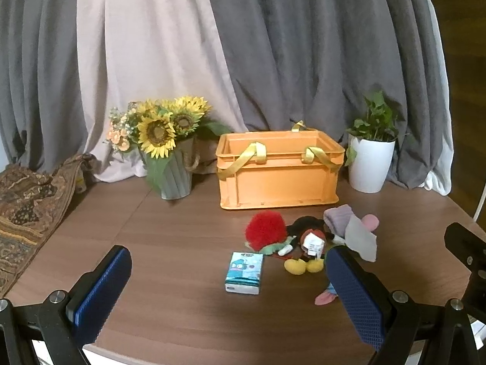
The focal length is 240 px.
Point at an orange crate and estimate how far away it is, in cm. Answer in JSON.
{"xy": [292, 176], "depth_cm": 51.6}
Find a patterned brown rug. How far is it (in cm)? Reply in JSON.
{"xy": [34, 209], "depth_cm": 53.8}
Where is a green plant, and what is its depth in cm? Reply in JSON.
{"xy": [377, 125], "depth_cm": 51.6}
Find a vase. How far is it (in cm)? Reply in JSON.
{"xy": [368, 170], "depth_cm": 54.4}
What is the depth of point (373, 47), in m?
0.491
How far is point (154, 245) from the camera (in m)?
0.458
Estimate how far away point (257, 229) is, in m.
0.402
